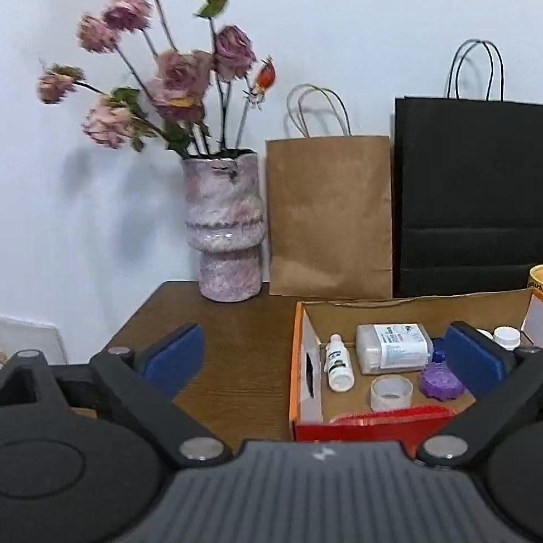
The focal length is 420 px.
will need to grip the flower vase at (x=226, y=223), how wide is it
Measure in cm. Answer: 12.5 cm.
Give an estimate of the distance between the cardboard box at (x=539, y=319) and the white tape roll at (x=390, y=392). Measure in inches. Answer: 9.7 in.
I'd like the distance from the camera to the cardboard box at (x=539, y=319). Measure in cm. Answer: 50.1 cm.
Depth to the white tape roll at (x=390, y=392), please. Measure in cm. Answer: 40.5 cm.
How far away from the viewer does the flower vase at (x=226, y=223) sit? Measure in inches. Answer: 24.7 in.
